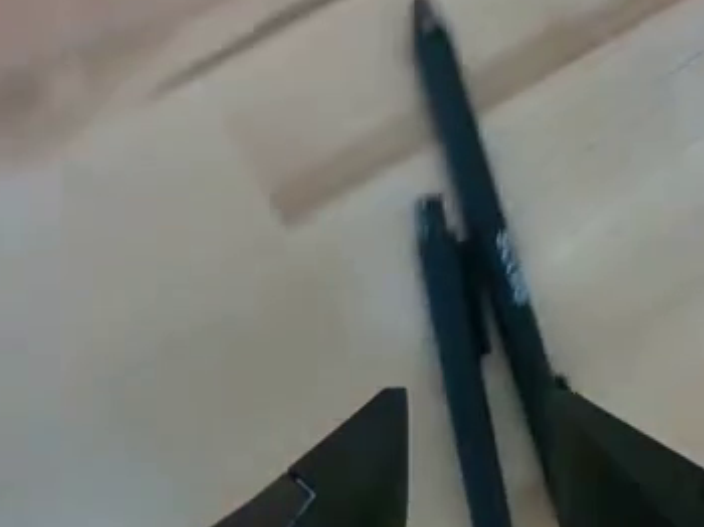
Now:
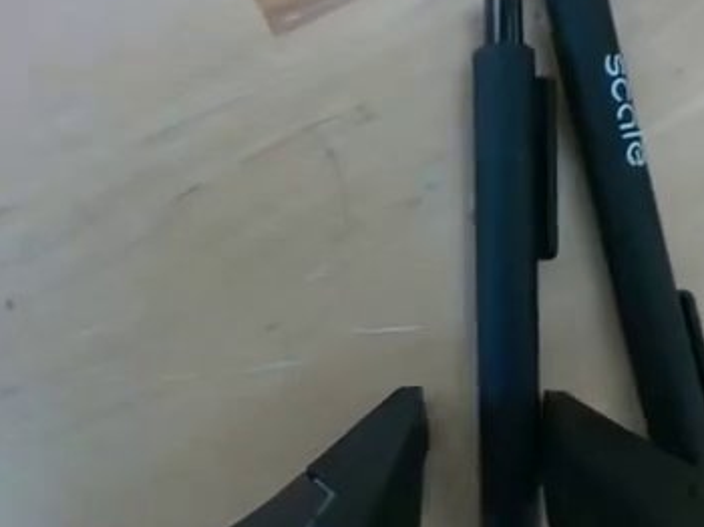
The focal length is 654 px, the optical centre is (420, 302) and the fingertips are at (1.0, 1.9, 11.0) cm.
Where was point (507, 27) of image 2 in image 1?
[434, 220]
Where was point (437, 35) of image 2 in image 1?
[390, 222]
